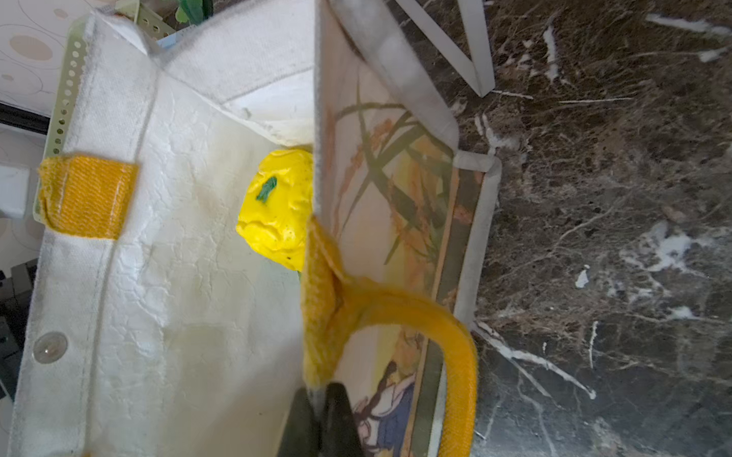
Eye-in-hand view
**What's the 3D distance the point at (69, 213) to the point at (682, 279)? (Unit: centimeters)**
The straight-line distance between the point at (69, 213) and the point at (682, 279) is 34.9 cm.

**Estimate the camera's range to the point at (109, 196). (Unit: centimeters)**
The point at (109, 196) has a depth from the camera of 17.3 cm.

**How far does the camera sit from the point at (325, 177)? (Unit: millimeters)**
From the viewpoint of this photo, the point at (325, 177) is 105 mm away.

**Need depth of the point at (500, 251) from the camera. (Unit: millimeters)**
In this image, the depth of the point at (500, 251) is roughly 275 mm.

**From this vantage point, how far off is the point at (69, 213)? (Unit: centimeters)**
Seen from the camera, the point at (69, 213) lies at a depth of 16.0 cm.

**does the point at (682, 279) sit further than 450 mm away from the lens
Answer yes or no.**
no

